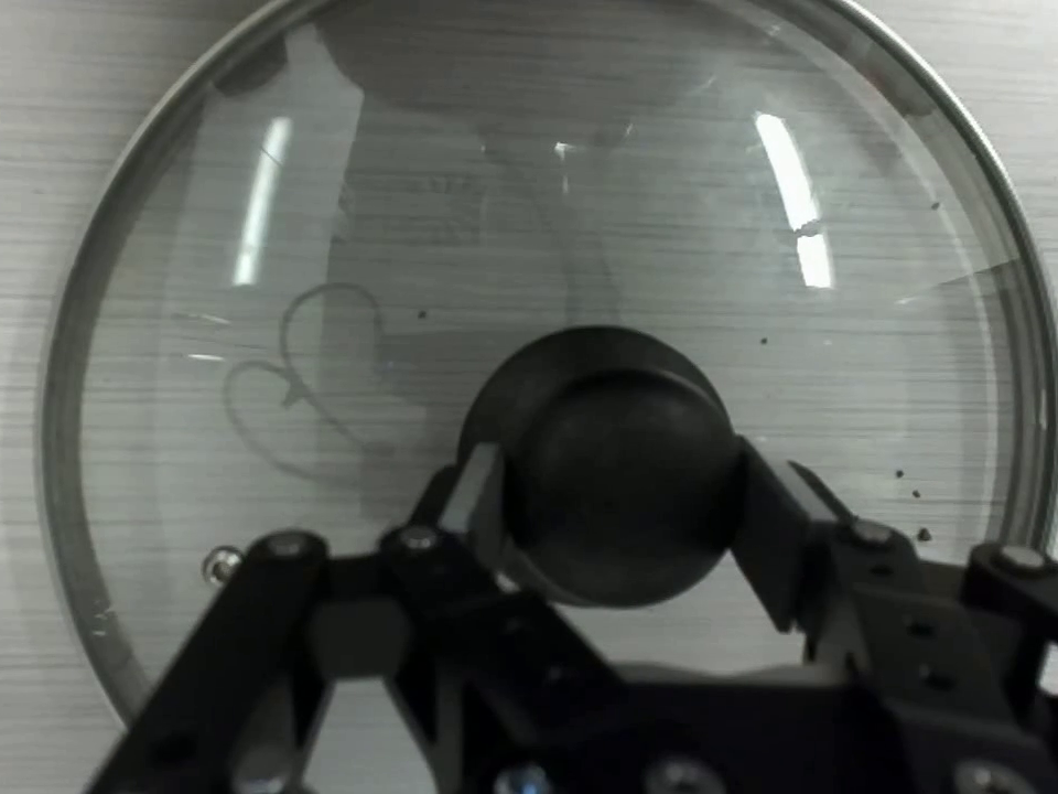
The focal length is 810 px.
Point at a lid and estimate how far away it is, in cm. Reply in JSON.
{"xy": [430, 180], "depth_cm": 19.7}
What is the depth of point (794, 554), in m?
0.131
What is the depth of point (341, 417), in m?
0.200
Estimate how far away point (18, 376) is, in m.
0.193
